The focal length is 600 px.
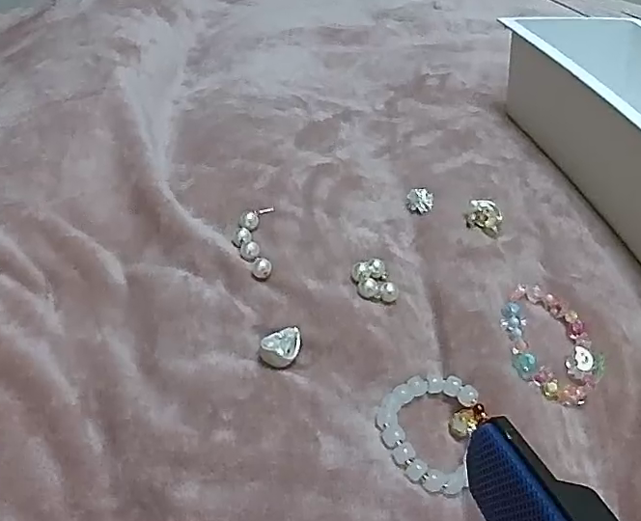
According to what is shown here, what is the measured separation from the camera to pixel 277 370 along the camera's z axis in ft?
0.989

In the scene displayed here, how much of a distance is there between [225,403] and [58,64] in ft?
1.268

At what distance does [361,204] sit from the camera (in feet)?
1.364

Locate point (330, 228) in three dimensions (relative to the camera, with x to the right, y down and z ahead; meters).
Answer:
(0.007, -0.021, 0.387)

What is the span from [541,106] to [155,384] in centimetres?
39.9

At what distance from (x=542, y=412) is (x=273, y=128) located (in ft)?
0.980

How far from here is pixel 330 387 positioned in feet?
0.972

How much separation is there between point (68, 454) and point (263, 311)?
132 millimetres

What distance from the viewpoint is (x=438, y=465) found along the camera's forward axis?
10.70 inches

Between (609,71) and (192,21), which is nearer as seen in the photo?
(609,71)

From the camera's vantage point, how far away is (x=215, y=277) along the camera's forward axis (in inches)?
13.50

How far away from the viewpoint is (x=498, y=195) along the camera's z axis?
44.1cm

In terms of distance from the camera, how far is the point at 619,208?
411mm

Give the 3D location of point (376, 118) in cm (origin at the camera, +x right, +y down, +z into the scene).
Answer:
(5.2, -12.5, 51.6)

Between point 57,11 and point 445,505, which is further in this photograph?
point 57,11

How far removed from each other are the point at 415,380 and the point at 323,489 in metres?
0.083

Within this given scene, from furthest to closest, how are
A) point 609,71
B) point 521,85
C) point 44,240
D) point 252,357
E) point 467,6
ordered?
point 467,6
point 609,71
point 521,85
point 44,240
point 252,357

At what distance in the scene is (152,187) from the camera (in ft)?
1.275

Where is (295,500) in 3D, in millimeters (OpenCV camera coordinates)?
(-8, 105, 247)

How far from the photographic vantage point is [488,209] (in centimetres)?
42.1

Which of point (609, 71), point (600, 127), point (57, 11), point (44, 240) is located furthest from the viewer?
point (57, 11)

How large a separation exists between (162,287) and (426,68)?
1.345 ft

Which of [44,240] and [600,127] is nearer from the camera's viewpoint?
[44,240]
